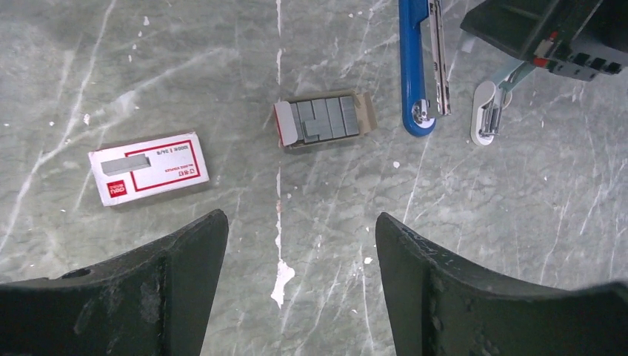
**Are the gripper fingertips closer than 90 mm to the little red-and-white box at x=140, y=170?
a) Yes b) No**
b) No

